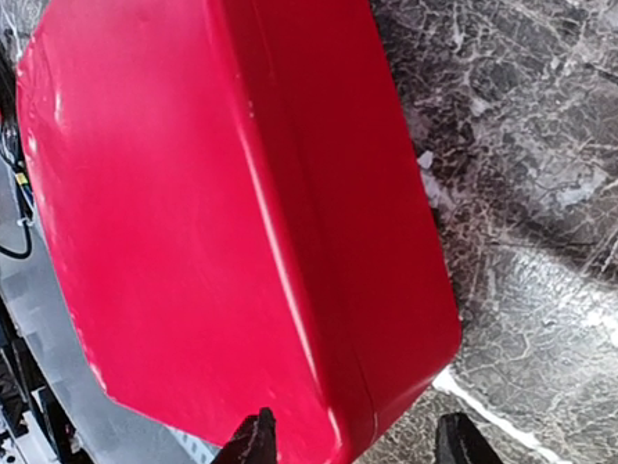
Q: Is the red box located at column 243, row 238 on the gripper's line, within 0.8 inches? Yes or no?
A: No
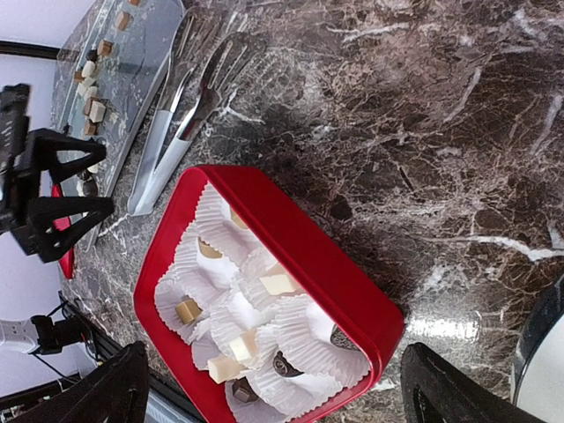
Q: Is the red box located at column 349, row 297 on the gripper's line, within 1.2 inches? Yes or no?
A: No
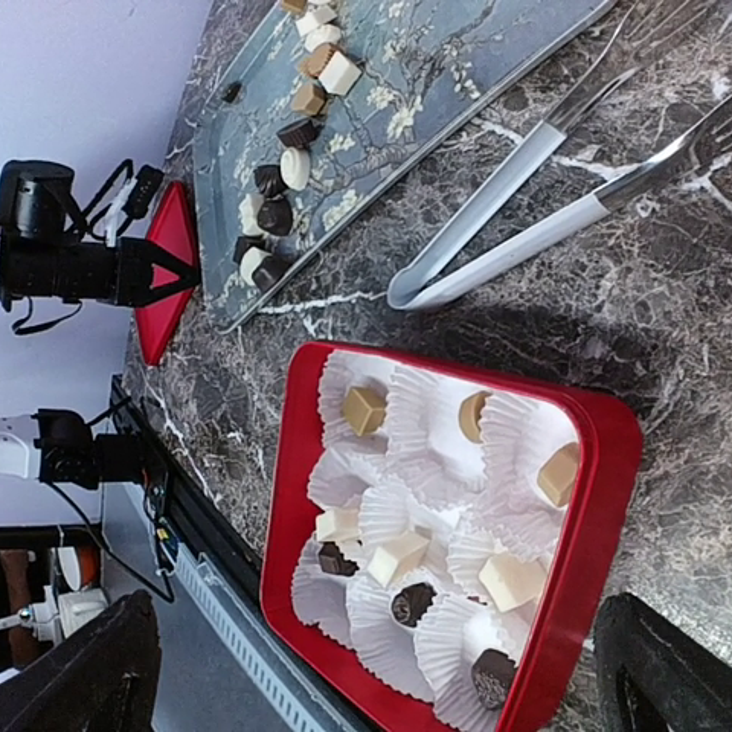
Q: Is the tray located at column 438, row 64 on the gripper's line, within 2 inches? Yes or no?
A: No
